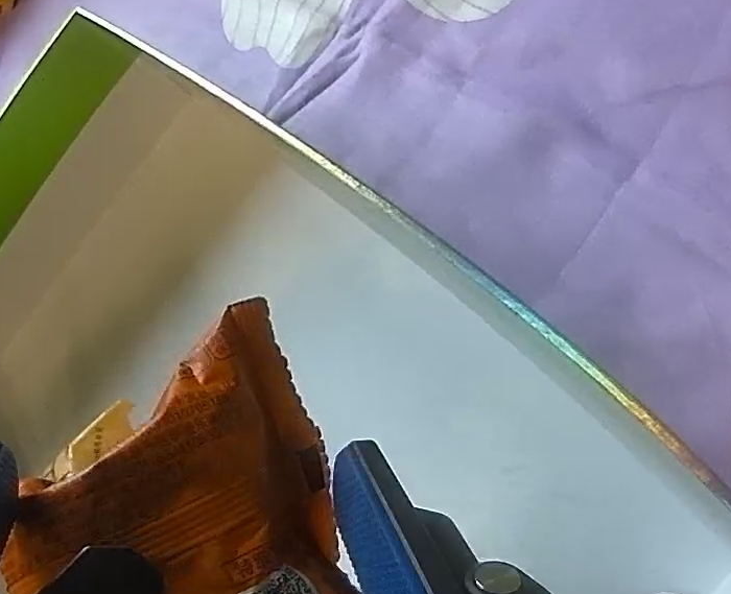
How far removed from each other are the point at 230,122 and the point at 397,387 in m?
0.13

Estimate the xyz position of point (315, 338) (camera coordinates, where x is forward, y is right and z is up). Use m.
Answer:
(0.204, -0.016, -0.013)

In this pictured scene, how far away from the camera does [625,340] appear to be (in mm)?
167

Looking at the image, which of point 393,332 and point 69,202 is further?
point 69,202

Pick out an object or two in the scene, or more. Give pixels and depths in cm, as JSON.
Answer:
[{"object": "purple floral quilt", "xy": [652, 73], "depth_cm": 18.8}, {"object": "orange packet", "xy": [205, 492], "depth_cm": 10.8}]

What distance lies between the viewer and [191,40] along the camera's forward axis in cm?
27.9

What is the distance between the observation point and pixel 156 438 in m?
0.11

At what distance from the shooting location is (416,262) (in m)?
0.20

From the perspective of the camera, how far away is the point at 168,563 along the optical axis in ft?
0.34

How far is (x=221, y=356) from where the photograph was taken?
11.3 centimetres

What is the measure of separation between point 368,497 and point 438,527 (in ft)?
0.04

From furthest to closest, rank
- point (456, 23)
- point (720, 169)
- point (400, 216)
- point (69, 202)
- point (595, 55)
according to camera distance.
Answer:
point (69, 202)
point (456, 23)
point (595, 55)
point (720, 169)
point (400, 216)

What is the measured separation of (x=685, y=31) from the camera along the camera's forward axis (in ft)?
0.61

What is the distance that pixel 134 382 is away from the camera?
0.23 m

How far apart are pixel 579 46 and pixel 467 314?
10.1 cm

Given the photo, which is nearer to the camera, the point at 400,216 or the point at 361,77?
the point at 400,216

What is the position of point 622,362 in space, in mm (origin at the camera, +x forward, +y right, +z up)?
(166, 71, -17)

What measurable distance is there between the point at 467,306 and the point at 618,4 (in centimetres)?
12.2
